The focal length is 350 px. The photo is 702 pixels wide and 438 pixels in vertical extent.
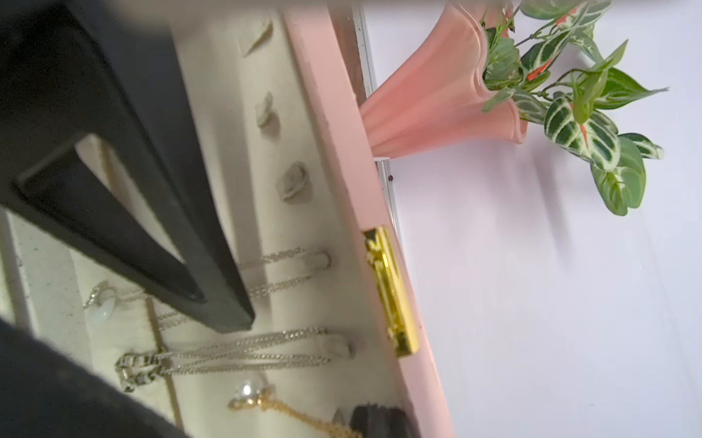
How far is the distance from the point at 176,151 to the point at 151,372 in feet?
0.349

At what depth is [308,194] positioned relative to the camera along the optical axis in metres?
0.094

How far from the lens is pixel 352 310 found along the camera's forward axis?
0.294 ft

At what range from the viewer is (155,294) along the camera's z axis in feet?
0.351

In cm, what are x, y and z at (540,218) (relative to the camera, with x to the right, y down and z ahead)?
(20.9, -0.1, 37.7)

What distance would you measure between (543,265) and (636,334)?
9.6cm

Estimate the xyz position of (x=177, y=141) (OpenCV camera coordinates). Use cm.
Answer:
(-4.1, -1.7, 8.3)

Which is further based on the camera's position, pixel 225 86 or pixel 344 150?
pixel 225 86

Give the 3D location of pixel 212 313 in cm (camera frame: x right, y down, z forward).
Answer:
(-4.1, 2.6, 10.5)

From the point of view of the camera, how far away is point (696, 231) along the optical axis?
30.0 centimetres

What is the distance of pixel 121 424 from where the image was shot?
7.0 cm

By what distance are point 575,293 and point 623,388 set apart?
0.089 m

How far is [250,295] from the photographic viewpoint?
112 mm

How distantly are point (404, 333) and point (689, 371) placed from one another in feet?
1.210

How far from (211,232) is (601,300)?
0.382m

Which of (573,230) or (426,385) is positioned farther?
(573,230)

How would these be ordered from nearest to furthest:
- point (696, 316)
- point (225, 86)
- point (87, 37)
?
point (87, 37), point (225, 86), point (696, 316)

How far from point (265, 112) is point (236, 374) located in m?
0.082

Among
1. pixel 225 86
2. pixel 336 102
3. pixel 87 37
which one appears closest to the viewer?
pixel 87 37

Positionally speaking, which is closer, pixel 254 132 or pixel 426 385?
pixel 426 385

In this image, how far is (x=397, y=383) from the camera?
0.083 m

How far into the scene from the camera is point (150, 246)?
0.345 ft

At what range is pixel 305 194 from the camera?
0.095m
